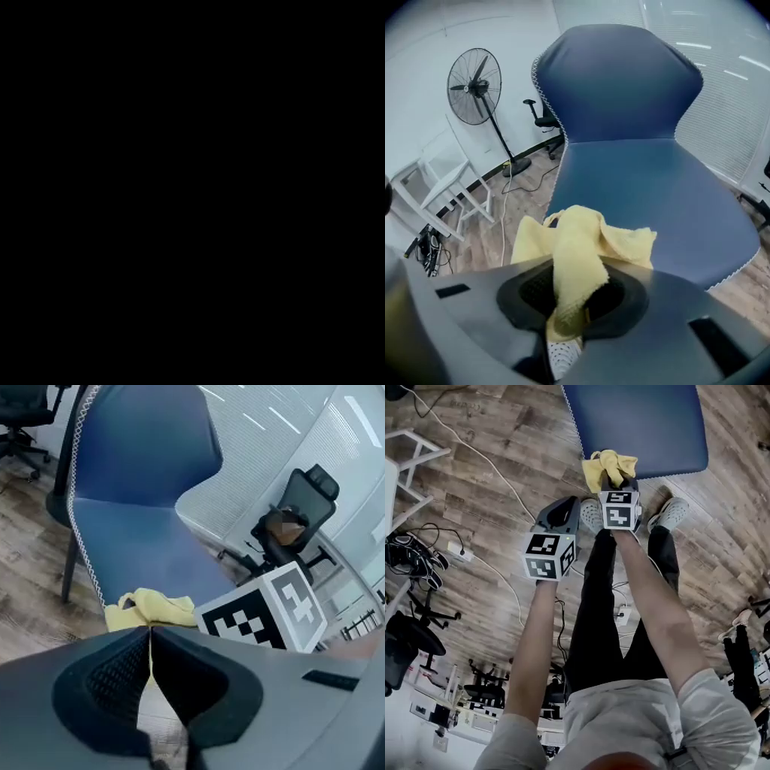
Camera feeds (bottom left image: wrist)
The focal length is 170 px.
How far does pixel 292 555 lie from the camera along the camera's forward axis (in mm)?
1326

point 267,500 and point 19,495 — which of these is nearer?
point 19,495

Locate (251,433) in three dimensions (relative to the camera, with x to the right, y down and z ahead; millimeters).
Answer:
(523, -1064, 1043)

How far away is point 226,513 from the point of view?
5.046 ft

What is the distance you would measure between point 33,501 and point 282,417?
1871 mm

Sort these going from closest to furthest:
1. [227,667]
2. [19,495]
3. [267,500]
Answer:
1. [227,667]
2. [19,495]
3. [267,500]

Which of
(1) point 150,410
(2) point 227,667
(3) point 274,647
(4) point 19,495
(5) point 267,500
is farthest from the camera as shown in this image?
(5) point 267,500

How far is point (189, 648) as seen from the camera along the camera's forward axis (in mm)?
85

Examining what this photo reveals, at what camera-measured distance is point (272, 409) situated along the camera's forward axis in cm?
90.8

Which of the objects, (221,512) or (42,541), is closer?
(42,541)

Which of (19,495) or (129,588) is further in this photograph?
(19,495)

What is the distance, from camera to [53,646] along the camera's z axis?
43.9 centimetres

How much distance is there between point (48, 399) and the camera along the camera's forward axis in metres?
0.54

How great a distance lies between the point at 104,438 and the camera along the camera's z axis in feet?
0.75

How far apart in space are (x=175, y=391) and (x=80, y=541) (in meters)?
0.43

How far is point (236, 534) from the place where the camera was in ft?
5.59

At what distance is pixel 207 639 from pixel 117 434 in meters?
0.38

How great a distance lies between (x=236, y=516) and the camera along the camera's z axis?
1.57 metres

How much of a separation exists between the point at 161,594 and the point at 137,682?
0.557 feet

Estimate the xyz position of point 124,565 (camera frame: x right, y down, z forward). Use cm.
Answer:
(-12.7, -2.1, 30.4)

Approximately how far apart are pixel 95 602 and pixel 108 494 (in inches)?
17.73

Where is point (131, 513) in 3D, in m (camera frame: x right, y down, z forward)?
(-0.159, -0.171, 0.411)

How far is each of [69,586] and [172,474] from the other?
19.37 inches
